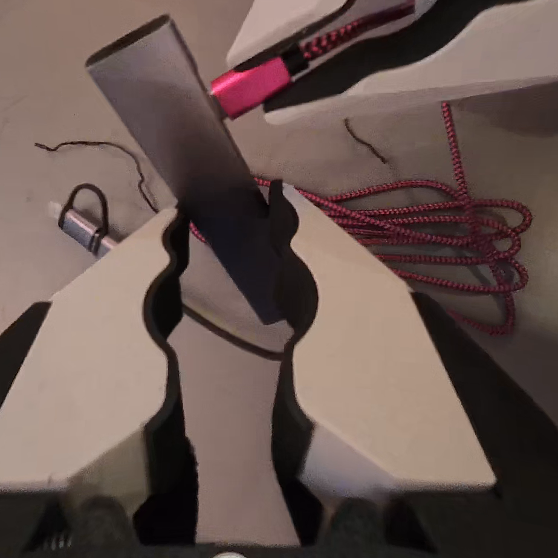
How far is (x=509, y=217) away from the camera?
263mm

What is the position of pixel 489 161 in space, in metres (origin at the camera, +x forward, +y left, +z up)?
(0.266, -0.109, 0.063)

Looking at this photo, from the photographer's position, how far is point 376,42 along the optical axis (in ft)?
0.352

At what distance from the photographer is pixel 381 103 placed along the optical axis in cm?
10.9

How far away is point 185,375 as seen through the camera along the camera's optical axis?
0.257m

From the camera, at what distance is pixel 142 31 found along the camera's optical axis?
0.101 m

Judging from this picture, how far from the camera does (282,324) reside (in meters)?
0.259

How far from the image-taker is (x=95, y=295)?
0.300ft

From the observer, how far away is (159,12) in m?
0.275

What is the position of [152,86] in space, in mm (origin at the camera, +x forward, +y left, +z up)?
(106, 29, 44)

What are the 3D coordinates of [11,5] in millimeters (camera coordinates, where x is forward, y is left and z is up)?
(276, 166, 169)

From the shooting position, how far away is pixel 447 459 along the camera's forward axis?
0.228 ft
